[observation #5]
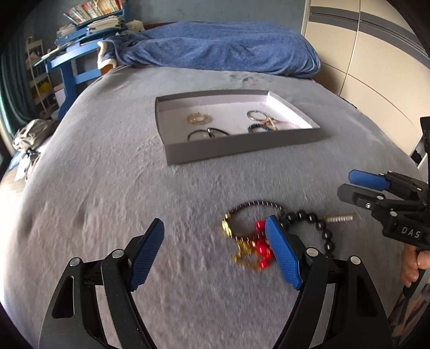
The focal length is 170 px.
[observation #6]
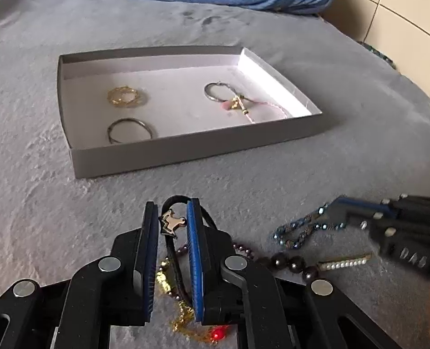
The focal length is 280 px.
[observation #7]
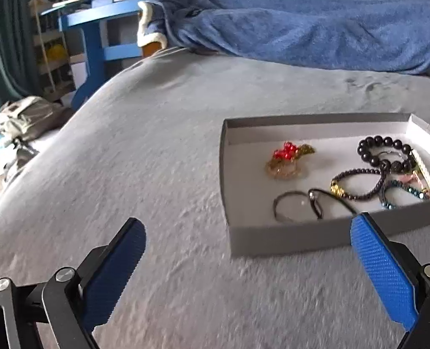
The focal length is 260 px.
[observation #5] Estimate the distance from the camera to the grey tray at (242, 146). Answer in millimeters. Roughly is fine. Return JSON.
{"value_mm": 235}
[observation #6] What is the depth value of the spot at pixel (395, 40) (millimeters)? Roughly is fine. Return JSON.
{"value_mm": 1167}
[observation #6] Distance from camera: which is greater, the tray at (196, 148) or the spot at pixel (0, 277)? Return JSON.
{"value": "tray at (196, 148)"}
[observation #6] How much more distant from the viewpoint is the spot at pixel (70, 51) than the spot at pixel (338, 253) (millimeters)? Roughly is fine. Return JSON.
{"value_mm": 137}
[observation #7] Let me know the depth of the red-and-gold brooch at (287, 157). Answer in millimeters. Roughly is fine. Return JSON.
{"value_mm": 270}
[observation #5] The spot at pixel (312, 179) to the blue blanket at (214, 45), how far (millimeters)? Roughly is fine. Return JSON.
{"value_mm": 897}
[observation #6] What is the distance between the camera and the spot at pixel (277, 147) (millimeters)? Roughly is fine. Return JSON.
{"value_mm": 318}
